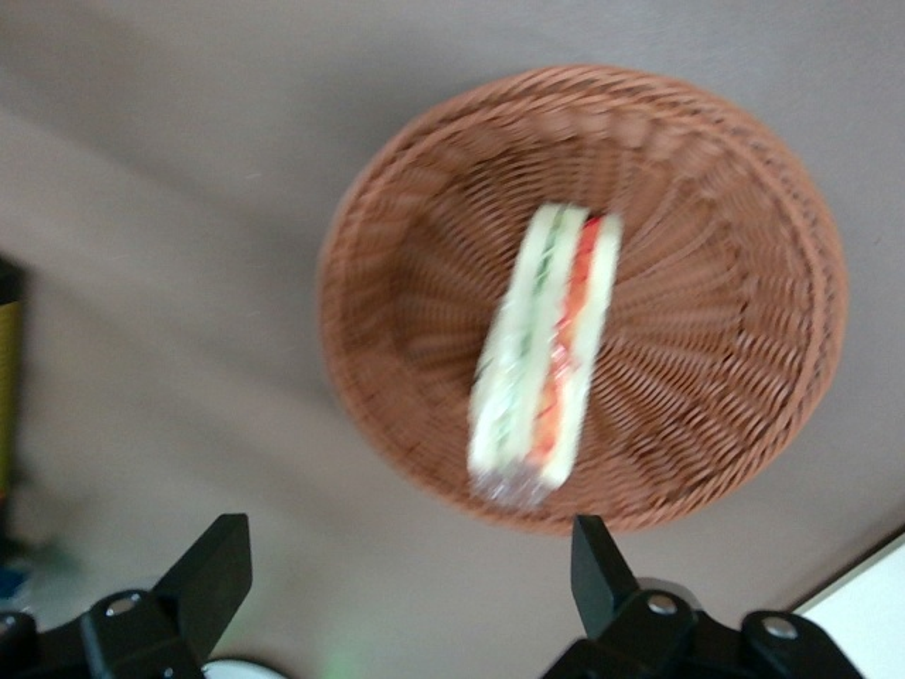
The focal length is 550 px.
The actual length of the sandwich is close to 16.5 centimetres.
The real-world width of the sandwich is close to 6.0 centimetres.
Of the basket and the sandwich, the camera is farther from the basket.
